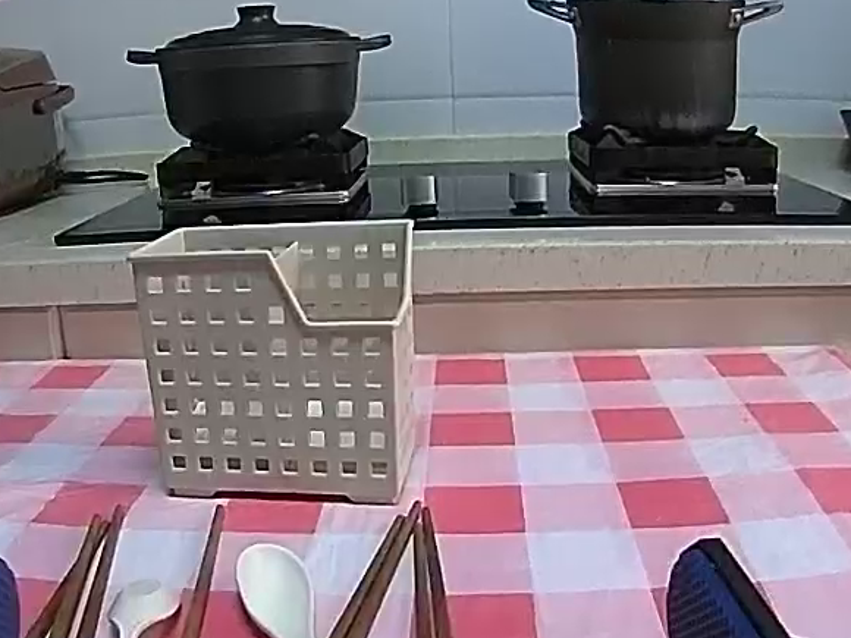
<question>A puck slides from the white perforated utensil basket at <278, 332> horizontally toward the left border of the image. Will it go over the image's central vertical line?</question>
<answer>no</answer>
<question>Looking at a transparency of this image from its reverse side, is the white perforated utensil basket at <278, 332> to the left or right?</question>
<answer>right</answer>
